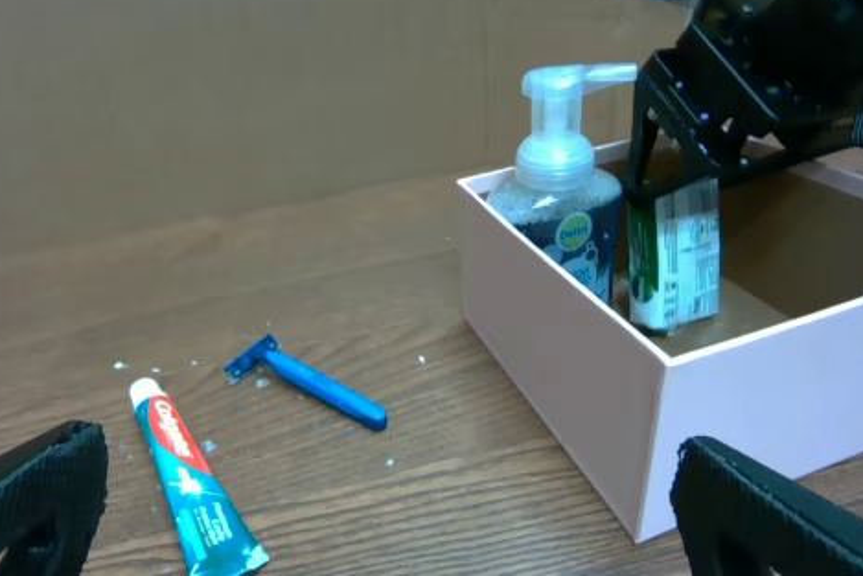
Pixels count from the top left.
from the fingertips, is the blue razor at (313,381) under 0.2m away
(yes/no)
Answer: no
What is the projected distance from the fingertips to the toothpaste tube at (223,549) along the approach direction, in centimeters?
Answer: 10.8cm
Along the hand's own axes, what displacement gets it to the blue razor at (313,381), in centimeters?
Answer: left by 4.3cm, down by 15.4cm, forward by 21.0cm
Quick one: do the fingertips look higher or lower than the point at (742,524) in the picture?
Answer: higher
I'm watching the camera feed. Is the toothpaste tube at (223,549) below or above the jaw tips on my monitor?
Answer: below
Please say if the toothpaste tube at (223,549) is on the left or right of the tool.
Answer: left
